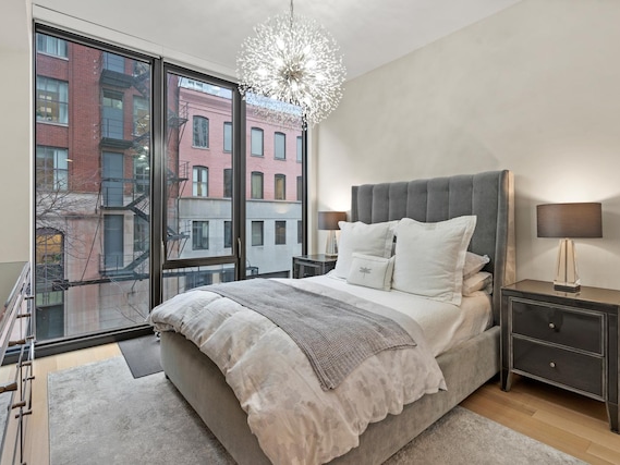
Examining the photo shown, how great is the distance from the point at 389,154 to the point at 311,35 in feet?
5.75

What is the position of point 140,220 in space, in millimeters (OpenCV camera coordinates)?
(-1770, -125, 3550)

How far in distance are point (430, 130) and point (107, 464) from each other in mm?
3535

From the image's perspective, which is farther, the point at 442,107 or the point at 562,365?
the point at 442,107

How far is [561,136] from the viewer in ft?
8.09

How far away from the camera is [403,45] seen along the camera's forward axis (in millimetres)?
3390

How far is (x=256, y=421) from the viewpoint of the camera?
1224 millimetres

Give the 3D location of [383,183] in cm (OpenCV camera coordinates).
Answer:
(81, -54, 366)

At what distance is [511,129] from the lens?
274 cm

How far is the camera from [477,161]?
298 cm

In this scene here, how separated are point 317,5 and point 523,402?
11.1ft

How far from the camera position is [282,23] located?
8.72 ft

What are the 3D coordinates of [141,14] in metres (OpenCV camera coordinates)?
(-1.49, -1.93, 3.00)

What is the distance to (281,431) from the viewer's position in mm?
1198

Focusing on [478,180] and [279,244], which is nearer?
[478,180]

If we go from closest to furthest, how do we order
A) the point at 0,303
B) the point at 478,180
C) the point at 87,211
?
the point at 0,303
the point at 478,180
the point at 87,211

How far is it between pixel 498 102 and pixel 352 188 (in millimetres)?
1702

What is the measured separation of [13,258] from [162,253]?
1.18 m

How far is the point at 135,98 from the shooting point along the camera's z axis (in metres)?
3.52

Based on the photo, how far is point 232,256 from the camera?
414 cm

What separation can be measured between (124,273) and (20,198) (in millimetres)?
1080

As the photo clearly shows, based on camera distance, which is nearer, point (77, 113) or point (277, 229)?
point (77, 113)

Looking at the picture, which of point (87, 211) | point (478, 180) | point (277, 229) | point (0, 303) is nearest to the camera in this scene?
point (0, 303)
